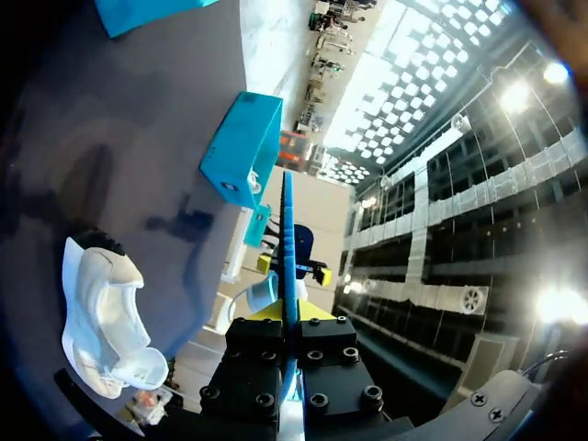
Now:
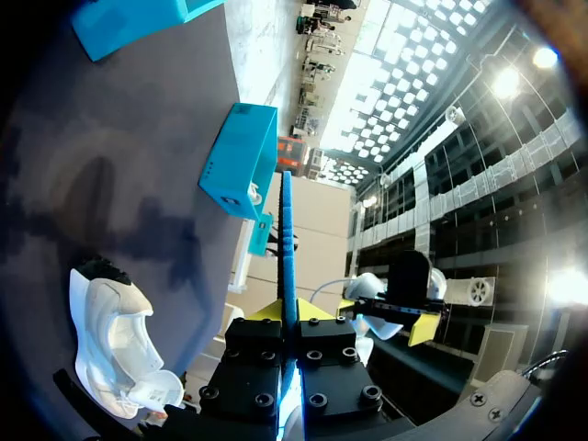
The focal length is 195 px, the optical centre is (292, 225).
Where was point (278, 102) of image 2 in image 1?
[285, 96]
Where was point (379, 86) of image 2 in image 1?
[387, 89]
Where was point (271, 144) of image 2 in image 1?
[274, 135]
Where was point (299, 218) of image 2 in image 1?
[298, 214]
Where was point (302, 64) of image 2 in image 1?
[312, 61]
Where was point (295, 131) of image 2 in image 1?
[299, 127]
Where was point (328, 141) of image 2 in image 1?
[332, 138]
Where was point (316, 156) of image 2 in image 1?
[318, 153]
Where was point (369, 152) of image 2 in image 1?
[372, 153]
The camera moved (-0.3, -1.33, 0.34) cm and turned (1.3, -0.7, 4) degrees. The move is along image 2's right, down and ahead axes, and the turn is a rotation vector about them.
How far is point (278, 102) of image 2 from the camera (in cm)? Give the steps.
Match in image 1: (285, 96)
Lens distortion: too large to triangulate
Estimated depth ≈ 410.0 cm
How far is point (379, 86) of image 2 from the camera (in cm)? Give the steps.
Match in image 1: (387, 89)
Lens distortion: too large to triangulate
Estimated depth ≈ 461.4 cm
